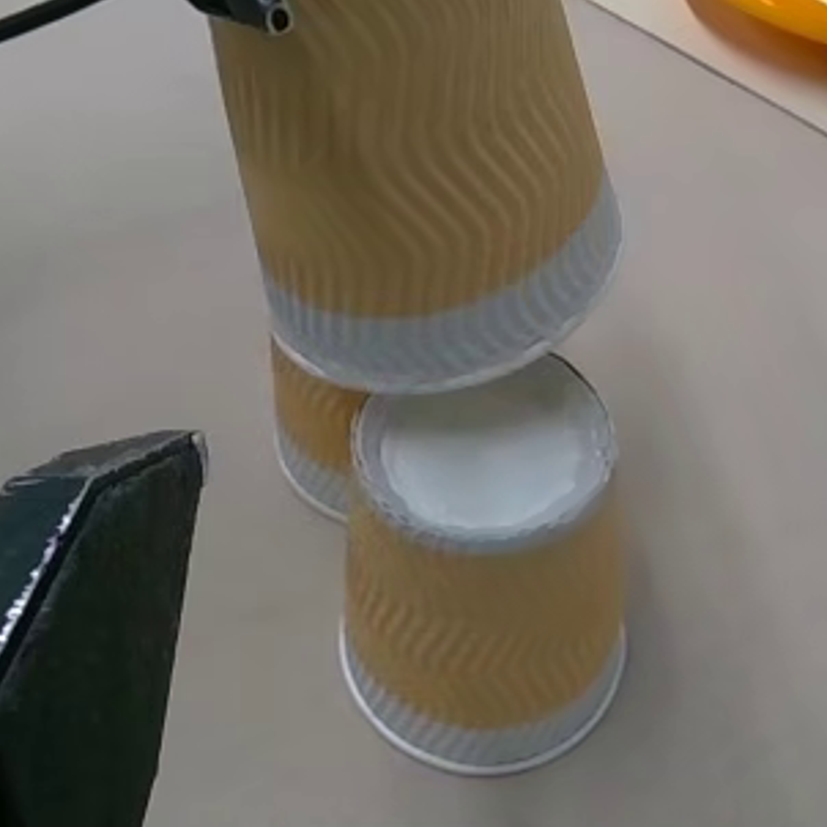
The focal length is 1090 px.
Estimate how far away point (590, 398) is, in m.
0.222
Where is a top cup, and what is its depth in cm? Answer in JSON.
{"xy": [436, 225], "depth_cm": 18.6}
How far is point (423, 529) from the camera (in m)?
0.202
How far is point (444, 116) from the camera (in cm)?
17.4
